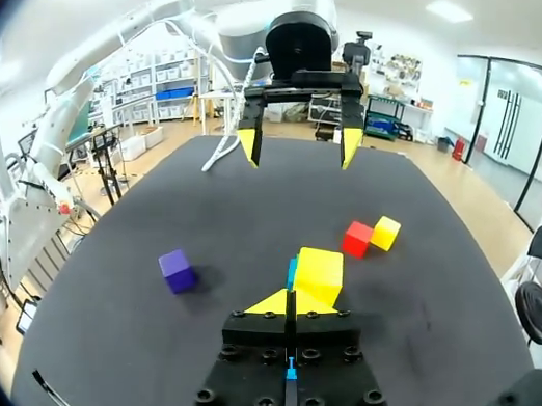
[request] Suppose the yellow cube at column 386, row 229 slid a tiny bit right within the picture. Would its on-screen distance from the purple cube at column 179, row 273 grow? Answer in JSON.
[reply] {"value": "yes"}
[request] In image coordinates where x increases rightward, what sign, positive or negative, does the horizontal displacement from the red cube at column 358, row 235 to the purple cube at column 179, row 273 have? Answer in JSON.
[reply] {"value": "negative"}
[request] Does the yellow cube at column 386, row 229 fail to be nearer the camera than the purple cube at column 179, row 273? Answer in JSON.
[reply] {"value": "yes"}
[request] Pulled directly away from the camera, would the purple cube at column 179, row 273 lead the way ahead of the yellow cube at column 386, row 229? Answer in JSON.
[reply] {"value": "no"}
